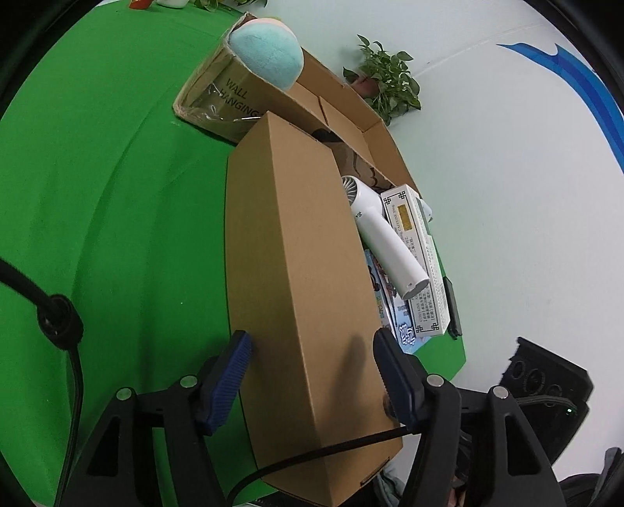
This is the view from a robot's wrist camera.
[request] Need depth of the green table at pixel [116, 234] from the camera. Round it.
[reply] 0.11 meters or so.
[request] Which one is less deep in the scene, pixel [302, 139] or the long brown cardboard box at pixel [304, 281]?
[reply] The closer one is the long brown cardboard box at pixel [304, 281].
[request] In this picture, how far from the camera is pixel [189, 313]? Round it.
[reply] Pixel [189, 313] sits about 0.13 meters away.
